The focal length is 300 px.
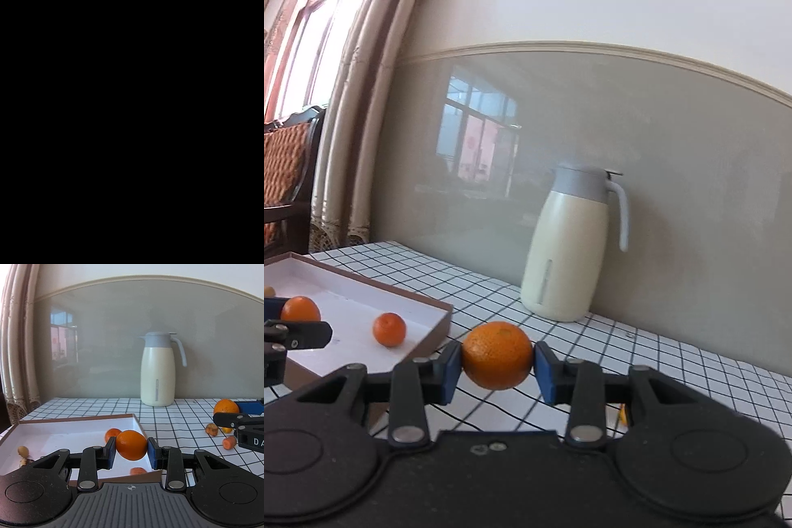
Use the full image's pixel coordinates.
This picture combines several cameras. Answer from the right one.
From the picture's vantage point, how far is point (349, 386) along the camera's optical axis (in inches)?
2.71

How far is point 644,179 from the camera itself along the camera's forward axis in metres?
0.551

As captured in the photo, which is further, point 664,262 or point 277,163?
point 277,163

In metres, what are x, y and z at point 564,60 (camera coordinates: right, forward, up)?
(0.092, 0.565, 0.455)

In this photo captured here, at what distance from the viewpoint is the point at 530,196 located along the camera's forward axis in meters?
0.645

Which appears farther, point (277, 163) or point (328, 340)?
point (277, 163)

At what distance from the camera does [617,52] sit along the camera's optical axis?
0.520 m

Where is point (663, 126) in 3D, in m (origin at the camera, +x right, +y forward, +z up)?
(0.274, 0.516, 0.273)

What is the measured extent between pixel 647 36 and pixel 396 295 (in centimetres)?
72.4

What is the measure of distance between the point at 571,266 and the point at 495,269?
243mm

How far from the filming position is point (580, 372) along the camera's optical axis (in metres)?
0.092

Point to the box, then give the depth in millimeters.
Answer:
[425,303], 405 millimeters

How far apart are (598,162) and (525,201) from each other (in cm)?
18.0

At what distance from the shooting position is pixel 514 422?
0.278m

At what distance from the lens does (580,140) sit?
0.586 metres

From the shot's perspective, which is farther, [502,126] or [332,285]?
[502,126]

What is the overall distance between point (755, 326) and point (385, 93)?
42.44 inches

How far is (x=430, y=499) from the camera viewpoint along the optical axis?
0.037 metres
